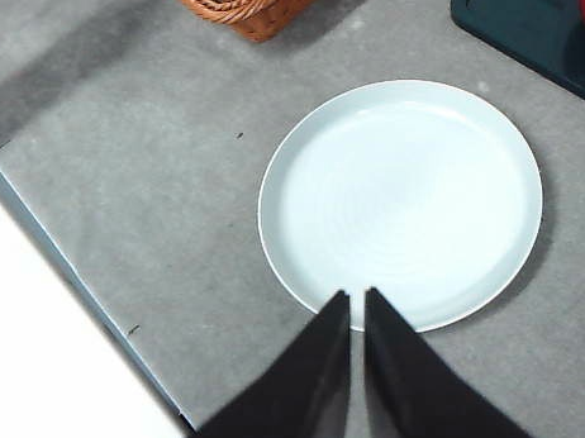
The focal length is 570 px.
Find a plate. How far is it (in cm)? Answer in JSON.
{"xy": [402, 190], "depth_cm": 39.0}
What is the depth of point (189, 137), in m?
0.453
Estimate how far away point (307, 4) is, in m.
0.495
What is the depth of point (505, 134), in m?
0.386
